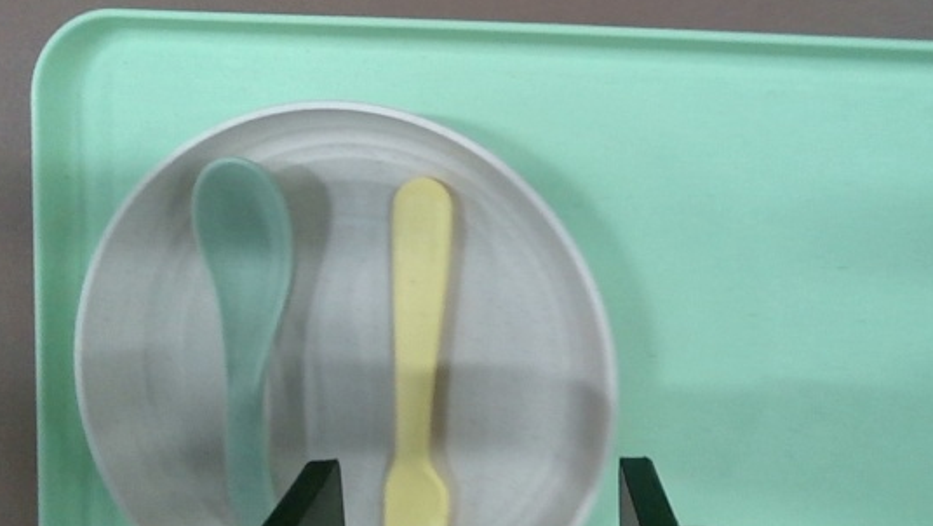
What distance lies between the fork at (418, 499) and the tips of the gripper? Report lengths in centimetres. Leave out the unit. 10.5
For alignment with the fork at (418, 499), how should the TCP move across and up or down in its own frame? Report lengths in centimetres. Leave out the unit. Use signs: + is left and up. 2.9, -4.9
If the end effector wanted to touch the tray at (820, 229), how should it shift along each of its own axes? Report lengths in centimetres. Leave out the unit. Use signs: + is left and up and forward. -11.7, 5.5, 8.1
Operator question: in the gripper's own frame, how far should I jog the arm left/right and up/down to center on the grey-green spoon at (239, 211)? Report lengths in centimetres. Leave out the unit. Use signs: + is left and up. 9.4, 6.0
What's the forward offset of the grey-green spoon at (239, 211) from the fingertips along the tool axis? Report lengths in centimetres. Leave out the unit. 9.4
